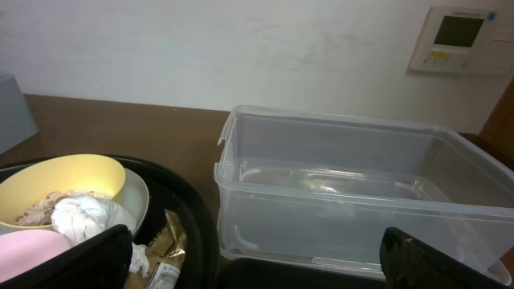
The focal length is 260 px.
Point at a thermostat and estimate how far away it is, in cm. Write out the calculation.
Location: (455, 36)
Endpoints: (420, 37), (488, 43)
Size in the image = sqrt((488 - 420)^2 + (43 - 37)^2) = 68 px
True size ≈ 14.9 cm
Distance from the camera = focal length * true size / size in the image = 260 * 14.9 / 68 = 57.0 cm
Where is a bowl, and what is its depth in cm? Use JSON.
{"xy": [77, 172], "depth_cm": 32.1}
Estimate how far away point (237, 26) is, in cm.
54.2
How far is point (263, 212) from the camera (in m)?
0.241
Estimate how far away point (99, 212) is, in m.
0.207
